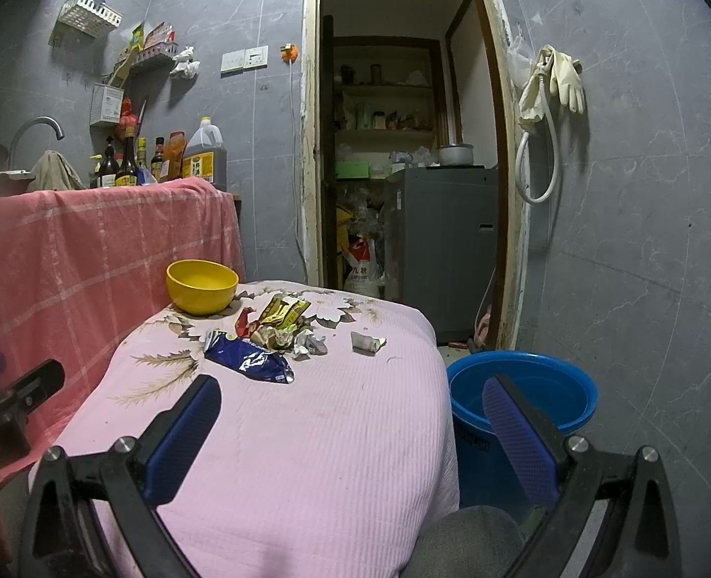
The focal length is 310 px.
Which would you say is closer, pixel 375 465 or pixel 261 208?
pixel 375 465

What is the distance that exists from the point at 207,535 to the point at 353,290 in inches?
70.54

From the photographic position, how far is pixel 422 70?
6.147 feet

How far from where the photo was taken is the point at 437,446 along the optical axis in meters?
0.27

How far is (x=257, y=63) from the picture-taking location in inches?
31.00

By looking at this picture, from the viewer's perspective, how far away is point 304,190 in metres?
0.92

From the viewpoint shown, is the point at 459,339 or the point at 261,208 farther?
the point at 459,339

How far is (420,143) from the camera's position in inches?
81.80

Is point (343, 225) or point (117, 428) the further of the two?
point (343, 225)

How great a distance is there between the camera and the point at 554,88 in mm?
598

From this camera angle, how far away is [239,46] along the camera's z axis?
76.7 cm

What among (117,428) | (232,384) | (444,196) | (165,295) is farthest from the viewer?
(444,196)

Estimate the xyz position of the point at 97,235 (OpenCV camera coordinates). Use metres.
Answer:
(-0.371, -0.079, 0.318)

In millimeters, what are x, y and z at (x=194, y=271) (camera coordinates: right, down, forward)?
(-324, -36, 554)

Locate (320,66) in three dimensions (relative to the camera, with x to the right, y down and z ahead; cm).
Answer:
(-11.9, -78.6, 86.4)

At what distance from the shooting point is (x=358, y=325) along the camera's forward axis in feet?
1.60

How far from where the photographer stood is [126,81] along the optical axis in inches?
28.26

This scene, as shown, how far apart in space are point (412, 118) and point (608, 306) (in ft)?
6.27

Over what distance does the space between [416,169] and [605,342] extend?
99.8 centimetres

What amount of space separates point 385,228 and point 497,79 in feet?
3.52

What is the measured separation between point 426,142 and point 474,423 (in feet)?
7.14

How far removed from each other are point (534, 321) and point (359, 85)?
6.404ft

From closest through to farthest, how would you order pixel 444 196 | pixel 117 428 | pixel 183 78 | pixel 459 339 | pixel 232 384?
pixel 117 428 < pixel 232 384 < pixel 183 78 < pixel 444 196 < pixel 459 339
